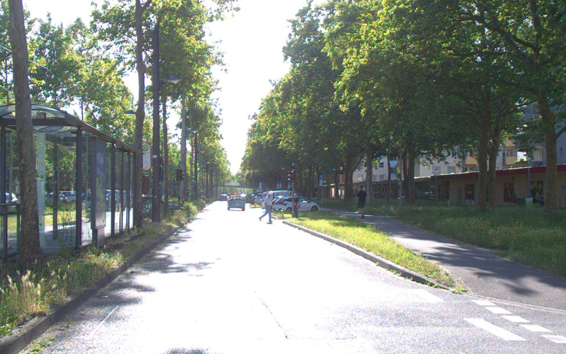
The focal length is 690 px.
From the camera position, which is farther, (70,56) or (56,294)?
(70,56)

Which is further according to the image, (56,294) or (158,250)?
(158,250)

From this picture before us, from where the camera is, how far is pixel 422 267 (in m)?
13.7

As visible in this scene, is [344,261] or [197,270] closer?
[197,270]

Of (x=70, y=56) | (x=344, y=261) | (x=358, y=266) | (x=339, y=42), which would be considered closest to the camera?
(x=358, y=266)

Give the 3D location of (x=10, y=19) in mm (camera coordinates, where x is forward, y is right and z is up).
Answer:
(10188, -4087, 2251)

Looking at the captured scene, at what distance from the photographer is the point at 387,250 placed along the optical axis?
16344 millimetres

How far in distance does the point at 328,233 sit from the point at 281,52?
40.4 meters

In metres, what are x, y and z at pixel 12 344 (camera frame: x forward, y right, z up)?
(6.22, -2.50, -1.47)

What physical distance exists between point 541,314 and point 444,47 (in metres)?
23.0

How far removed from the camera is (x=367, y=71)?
27942mm

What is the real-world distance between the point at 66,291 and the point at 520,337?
18.4ft

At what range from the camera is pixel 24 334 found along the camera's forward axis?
21.6 feet

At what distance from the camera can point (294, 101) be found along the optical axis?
62066 mm

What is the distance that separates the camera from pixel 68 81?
6059 centimetres

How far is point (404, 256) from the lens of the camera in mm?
15379

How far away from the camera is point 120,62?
108 feet

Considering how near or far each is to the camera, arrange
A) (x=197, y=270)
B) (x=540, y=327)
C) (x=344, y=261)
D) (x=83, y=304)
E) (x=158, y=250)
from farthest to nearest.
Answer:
(x=158, y=250) → (x=344, y=261) → (x=197, y=270) → (x=83, y=304) → (x=540, y=327)

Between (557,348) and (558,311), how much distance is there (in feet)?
8.89

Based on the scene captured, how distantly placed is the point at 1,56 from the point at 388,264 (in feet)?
125

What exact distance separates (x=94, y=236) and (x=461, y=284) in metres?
7.33

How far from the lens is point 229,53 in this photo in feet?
111

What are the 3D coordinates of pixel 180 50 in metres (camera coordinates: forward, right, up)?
(33.48, -4.99, 5.88)
